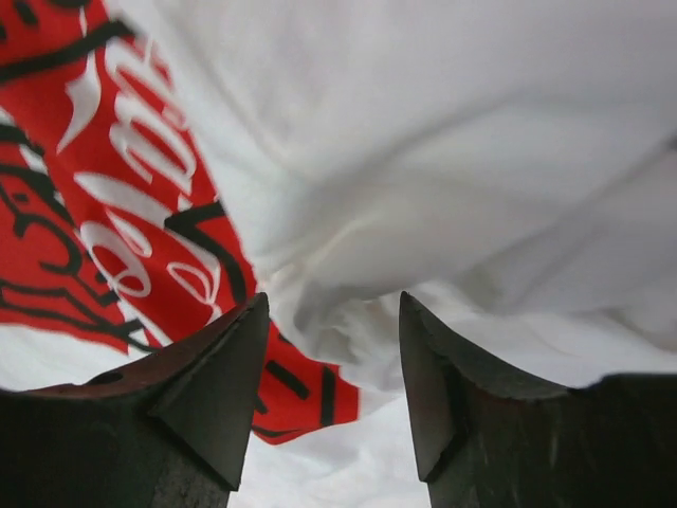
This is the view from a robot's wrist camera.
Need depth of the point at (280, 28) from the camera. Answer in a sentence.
The distance between the lens and the point at (280, 28) is 5.6 in.
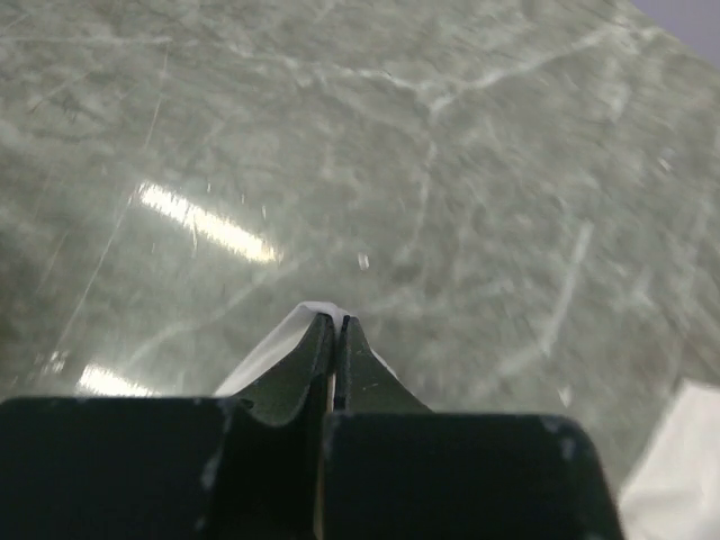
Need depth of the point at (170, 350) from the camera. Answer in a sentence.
The distance between the lens and the point at (170, 350) is 10.1 in.
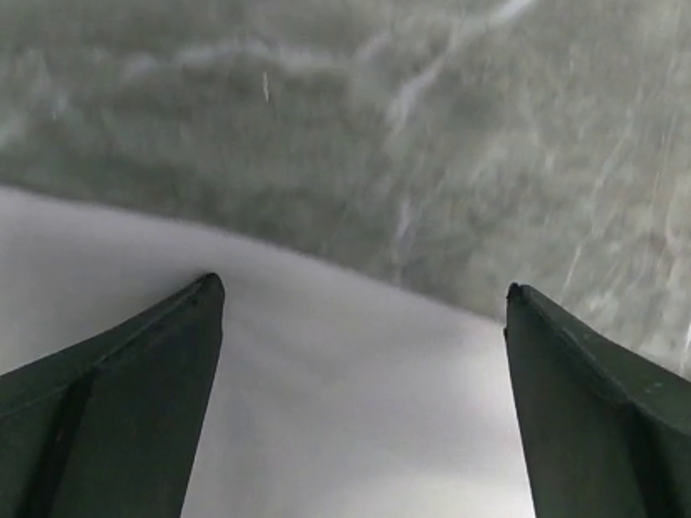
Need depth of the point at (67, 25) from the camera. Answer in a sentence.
The distance between the lens and the point at (67, 25) is 5.1 in.
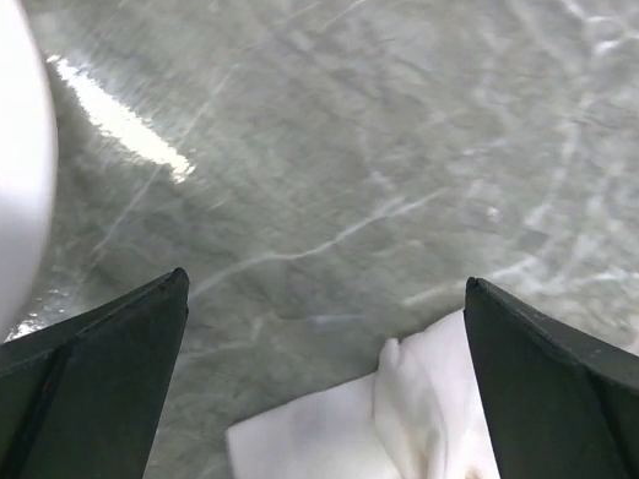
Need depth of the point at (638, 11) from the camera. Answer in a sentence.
The distance between the lens and the point at (638, 11) is 10.3 in.
